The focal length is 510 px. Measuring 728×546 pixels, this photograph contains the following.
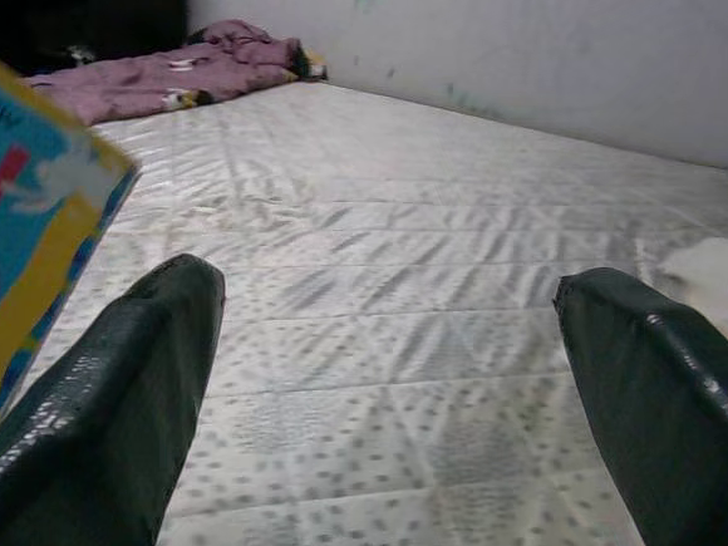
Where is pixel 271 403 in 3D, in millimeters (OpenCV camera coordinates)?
(-74, 105, 410)

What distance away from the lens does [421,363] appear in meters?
0.472

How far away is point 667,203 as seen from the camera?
923mm

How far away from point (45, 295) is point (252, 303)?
331mm

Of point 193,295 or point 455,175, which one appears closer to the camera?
point 193,295

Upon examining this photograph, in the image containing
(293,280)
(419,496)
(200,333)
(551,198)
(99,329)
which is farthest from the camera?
(551,198)

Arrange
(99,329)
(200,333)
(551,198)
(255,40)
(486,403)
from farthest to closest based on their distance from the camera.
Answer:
(255,40)
(551,198)
(486,403)
(200,333)
(99,329)

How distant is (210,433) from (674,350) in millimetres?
361

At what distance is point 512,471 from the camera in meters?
0.382

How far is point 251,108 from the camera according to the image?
121.1cm

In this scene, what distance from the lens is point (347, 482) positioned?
1.165 feet

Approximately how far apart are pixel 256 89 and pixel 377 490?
122.3 cm

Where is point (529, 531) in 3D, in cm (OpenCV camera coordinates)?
(10.9, 17.1, 34.3)

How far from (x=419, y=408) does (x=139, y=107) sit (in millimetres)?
952

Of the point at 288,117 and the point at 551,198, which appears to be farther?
the point at 288,117

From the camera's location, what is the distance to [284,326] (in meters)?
0.494

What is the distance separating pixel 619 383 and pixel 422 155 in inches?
38.22

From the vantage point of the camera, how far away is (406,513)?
341mm

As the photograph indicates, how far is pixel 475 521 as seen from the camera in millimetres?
343

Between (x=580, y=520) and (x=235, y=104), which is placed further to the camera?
(x=235, y=104)

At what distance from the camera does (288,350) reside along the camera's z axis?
464mm

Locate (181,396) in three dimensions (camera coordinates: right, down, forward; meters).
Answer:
(-0.028, 0.019, 0.078)

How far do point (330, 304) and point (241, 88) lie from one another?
95.8 cm
